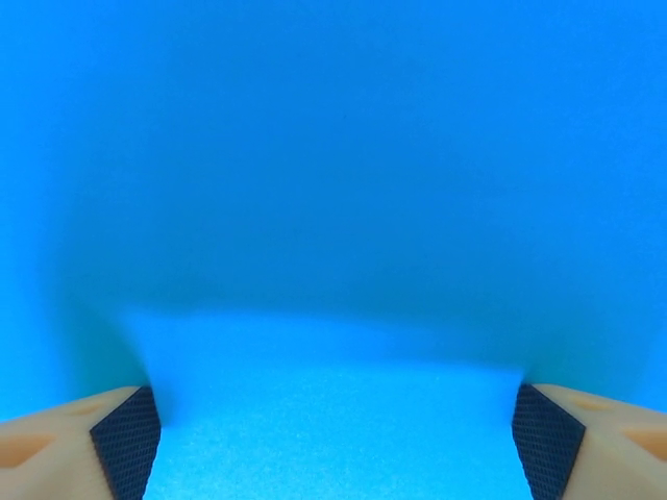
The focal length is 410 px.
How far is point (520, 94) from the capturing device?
0.219 ft

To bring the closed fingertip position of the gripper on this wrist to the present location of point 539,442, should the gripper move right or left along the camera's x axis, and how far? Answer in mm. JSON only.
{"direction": "right", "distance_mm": 41}

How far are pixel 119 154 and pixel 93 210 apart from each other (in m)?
0.012

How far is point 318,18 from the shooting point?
0.063 m

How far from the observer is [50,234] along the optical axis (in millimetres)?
76

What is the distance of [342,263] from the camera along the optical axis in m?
0.078

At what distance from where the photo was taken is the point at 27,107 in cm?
6.8

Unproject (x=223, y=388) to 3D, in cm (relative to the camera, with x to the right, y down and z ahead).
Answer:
(-2.3, 3.0, 9.0)

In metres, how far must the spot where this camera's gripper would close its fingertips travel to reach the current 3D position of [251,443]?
0.023

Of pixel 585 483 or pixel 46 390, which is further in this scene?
pixel 46 390

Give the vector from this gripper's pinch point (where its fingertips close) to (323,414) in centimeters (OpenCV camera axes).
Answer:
(-0.3, 0.2, 0.0)

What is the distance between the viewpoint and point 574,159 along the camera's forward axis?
0.071 meters

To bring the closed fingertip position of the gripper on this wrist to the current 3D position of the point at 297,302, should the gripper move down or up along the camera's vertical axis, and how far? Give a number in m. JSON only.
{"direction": "up", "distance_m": 0.025}

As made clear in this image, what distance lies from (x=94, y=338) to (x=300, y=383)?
4.5 cm

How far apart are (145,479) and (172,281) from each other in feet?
0.150

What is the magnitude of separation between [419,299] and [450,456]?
0.045 meters

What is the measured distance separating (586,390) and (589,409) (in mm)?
20

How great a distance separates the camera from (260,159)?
0.232ft

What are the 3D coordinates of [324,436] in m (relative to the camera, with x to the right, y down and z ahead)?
(-0.001, 0.044, 0.096)

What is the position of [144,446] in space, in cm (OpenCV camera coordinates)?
(-4.0, 4.2, 8.8)

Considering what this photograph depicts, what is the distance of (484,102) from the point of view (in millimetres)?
67

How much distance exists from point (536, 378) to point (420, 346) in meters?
0.028

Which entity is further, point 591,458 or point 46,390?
point 46,390

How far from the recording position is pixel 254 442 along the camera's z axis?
3.82 inches
